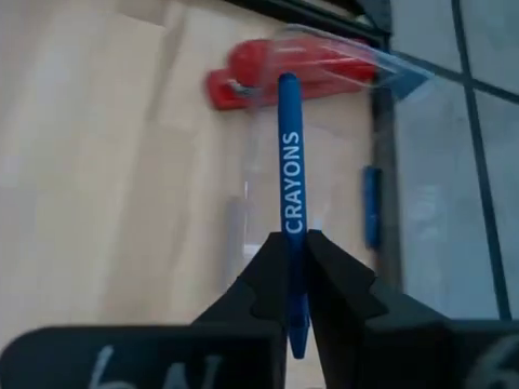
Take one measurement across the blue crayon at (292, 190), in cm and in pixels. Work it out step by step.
Physical size ~ 8.8 cm
Opposite edges: (289, 72), (298, 357)
Size in the image = sqrt((298 - 289)**2 + (357 - 72)**2) = 285 px
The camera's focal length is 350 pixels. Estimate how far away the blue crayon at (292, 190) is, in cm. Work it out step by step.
Distance = focal length * physical size / size in the image = 350 * 8.8 / 285 = 10.8 cm
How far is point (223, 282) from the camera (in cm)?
29.5
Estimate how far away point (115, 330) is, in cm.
3.5
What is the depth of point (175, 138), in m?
0.318
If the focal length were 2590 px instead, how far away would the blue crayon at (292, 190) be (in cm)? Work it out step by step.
Distance = focal length * physical size / size in the image = 2590 * 8.8 / 285 = 80.0 cm
